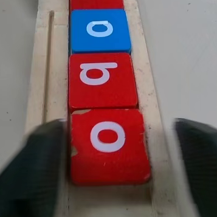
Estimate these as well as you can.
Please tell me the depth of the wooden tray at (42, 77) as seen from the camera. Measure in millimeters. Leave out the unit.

117

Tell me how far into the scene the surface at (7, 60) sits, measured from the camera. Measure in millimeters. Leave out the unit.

125

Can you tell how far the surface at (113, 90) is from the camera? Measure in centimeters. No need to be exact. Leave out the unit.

11

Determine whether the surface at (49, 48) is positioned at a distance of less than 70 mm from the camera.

Nope.

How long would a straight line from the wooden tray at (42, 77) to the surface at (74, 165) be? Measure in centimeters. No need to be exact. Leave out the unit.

5

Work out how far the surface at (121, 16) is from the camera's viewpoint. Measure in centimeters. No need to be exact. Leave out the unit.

13

